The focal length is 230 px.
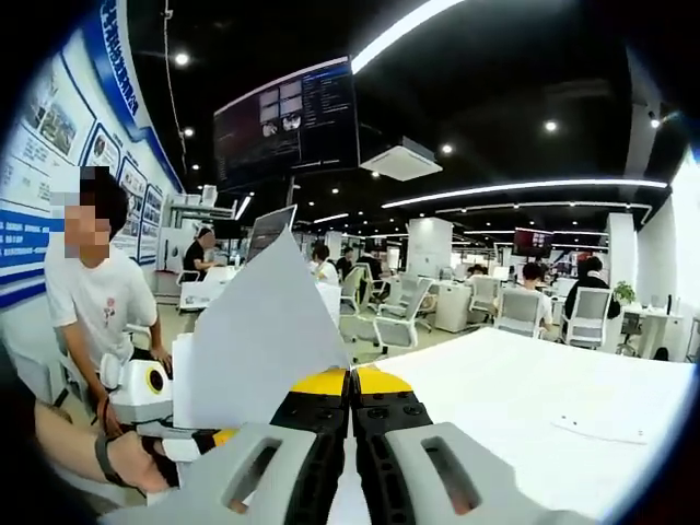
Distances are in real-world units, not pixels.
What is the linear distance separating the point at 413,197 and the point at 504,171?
2.060 m

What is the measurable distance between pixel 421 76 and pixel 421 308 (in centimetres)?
310.7

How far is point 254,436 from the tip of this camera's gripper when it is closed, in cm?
8.7

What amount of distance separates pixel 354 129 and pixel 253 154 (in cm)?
36.4

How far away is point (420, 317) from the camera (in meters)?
3.546

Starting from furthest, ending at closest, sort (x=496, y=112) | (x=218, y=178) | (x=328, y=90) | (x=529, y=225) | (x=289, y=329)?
1. (x=529, y=225)
2. (x=496, y=112)
3. (x=218, y=178)
4. (x=328, y=90)
5. (x=289, y=329)

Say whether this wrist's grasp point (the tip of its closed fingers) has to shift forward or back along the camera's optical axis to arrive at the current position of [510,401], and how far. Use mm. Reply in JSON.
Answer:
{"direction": "forward", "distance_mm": 195}

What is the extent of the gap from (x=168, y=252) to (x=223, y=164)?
145.33 inches

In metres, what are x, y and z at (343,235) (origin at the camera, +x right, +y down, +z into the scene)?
(-0.143, -0.665, 5.133)

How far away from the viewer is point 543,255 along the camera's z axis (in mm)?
2150

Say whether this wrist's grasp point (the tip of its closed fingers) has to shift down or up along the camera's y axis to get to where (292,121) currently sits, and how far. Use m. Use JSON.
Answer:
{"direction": "up", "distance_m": 0.484}

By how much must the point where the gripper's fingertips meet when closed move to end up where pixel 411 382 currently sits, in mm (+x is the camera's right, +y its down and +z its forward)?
(124, 203, 324)

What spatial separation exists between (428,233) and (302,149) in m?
4.649

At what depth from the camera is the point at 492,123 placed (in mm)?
2069

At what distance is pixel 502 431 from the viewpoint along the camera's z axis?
24.1 cm

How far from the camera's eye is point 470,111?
200.1 cm

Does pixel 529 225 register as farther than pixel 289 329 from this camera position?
Yes

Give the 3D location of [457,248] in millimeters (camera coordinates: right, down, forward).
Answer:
(2453, -380, 4872)

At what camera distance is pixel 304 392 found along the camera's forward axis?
0.089 metres

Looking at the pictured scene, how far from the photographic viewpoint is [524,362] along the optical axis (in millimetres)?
496

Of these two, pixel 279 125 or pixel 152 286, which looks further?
pixel 152 286

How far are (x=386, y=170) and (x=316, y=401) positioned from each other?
3.705 metres

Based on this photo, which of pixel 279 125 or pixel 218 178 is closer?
pixel 279 125

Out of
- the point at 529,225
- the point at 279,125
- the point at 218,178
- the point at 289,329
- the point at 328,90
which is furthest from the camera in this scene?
the point at 529,225

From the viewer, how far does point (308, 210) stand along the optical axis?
512.9 centimetres

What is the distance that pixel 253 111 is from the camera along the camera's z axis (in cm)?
60.6

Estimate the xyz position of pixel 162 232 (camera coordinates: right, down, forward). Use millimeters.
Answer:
(-3474, -611, 3189)
